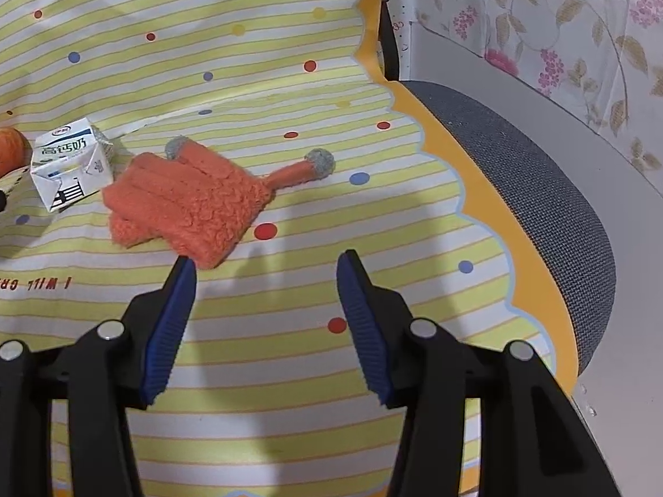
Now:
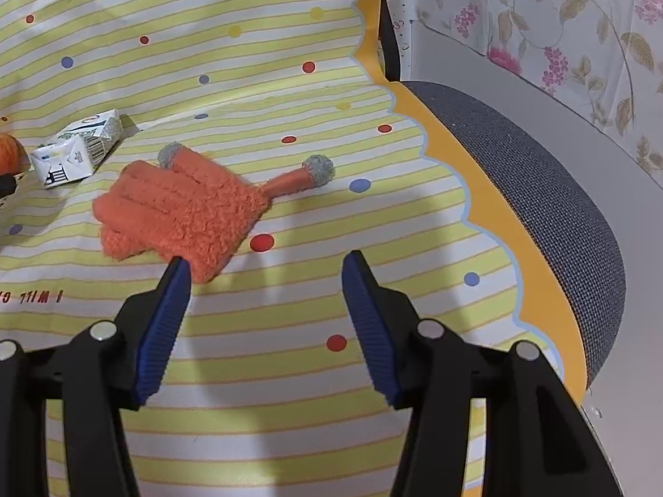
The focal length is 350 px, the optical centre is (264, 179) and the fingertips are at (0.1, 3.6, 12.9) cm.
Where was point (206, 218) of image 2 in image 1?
[213, 206]
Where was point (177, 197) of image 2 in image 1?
[184, 187]
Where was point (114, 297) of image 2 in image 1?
[122, 283]
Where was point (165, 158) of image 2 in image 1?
[172, 151]
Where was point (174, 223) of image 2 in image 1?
[182, 211]
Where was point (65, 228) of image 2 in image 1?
[73, 218]
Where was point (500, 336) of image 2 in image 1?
[493, 321]
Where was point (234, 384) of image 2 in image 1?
[236, 364]
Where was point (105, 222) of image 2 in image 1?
[114, 210]
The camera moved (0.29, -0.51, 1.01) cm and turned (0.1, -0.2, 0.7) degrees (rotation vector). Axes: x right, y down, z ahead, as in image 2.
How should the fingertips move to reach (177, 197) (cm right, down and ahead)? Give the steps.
Same point in image 1: (184, 187)
Lens distortion: small
Without the rotation = (184, 187) rotated by (-0.1, 0.2, -0.7) degrees = (185, 189)
Shift in x = 185 - 177 = 8 px, too small to triangulate
Depth by eye ≈ 20.6 cm
Right of the camera = (x - centre x) * depth / focal length = (177 - 264) * 20.6 / 350 = -5.1 cm
Down from the camera = (y - centre y) * depth / focal length = (197 - 179) * 20.6 / 350 = 1.1 cm
From the fingertips = (right, down, depth) - fingertips = (-5.1, 1.1, 20.6) - (0.1, 3.6, 12.9) = (-5.2, -2.5, 7.7) cm
Would closing now pinch that exact spot? no
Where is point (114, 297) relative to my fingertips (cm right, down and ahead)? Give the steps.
Same point in image 1: (122, 283)
Lens distortion: too large to triangulate
Depth by eye ≈ 19.0 cm
Right of the camera ≈ -9.1 cm
Down from the camera ≈ 7.2 cm
From the fingertips = (right, down, depth) - fingertips = (-9.1, 7.2, 19.0) - (0.1, 3.6, 12.9) = (-9.2, 3.6, 6.1) cm
Would closing now pinch that exact spot? no
